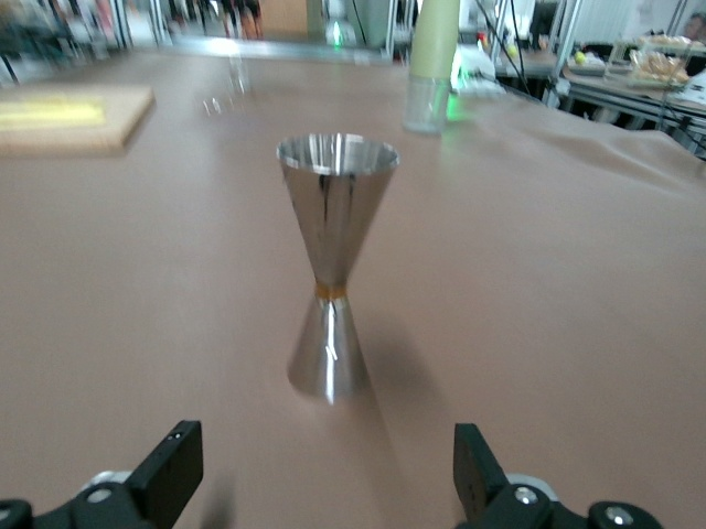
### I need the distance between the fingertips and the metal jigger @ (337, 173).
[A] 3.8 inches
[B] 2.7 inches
A

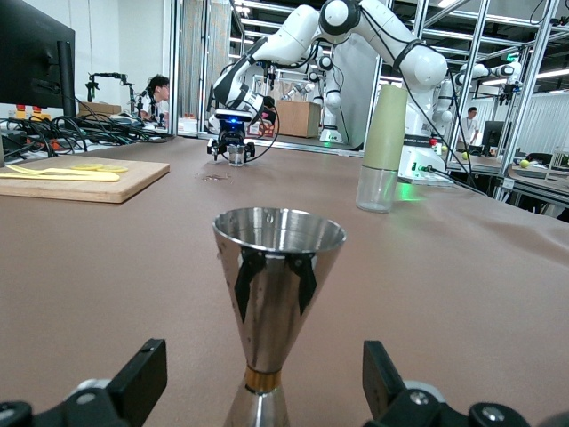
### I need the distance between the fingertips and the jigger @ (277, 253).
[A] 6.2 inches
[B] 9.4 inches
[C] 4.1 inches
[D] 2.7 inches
D

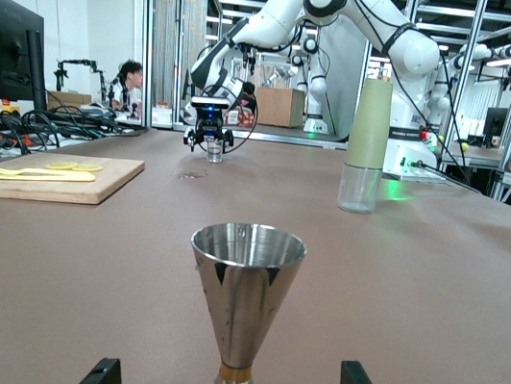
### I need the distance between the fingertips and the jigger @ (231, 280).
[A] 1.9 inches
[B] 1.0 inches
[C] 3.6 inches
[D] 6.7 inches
A

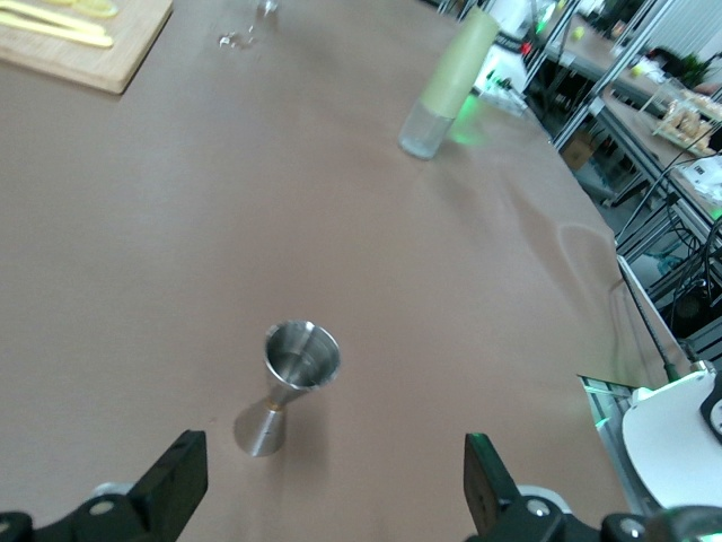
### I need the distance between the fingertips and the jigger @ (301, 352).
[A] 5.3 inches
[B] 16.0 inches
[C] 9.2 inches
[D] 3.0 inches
A

